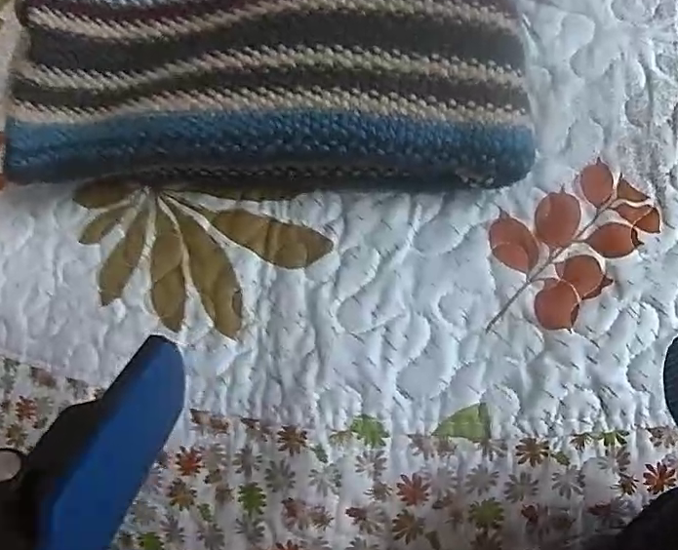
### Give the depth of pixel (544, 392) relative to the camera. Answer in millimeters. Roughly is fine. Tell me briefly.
236 millimetres, roughly.

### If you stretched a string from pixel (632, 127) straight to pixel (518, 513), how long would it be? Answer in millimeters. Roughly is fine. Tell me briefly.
Estimated: 187 millimetres.

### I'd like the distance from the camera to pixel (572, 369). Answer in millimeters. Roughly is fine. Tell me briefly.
Close to 234 millimetres.

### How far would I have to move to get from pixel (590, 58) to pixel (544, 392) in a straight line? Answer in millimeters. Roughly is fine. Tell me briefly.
I get 168 millimetres.

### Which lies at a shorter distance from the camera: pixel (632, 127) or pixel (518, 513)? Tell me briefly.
Pixel (518, 513) is closer to the camera.

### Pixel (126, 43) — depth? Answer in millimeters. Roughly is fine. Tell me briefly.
The camera is 256 millimetres from pixel (126, 43).

